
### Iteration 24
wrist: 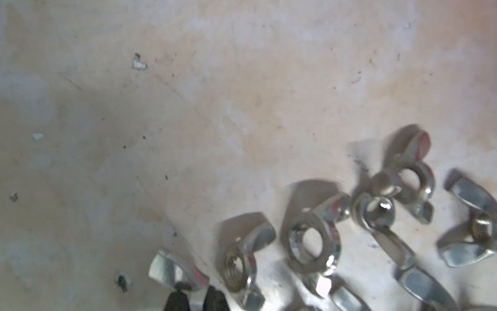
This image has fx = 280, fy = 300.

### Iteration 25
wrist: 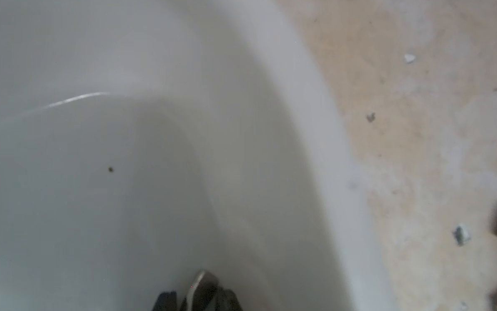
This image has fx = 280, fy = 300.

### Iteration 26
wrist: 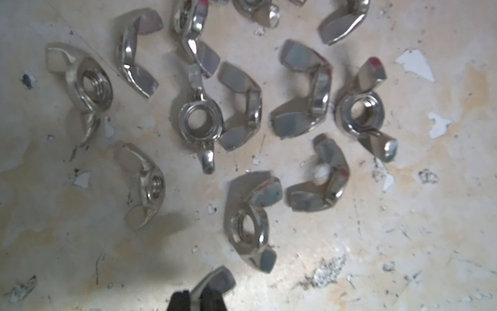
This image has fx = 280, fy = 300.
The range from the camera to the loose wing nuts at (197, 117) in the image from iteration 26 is 121 millimetres.
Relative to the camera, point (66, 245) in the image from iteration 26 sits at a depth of 112 millimetres.

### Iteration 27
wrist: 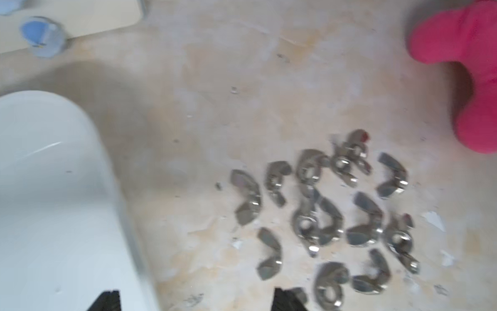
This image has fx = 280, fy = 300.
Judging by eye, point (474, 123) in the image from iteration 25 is 112 millimetres from the camera.
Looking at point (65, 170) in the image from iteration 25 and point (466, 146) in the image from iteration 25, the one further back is point (466, 146) in the image from iteration 25.
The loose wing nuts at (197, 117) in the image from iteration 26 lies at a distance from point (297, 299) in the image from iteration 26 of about 92 millimetres.
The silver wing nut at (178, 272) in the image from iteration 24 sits 102 millimetres from the camera.
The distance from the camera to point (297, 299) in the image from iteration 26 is 138 millimetres.
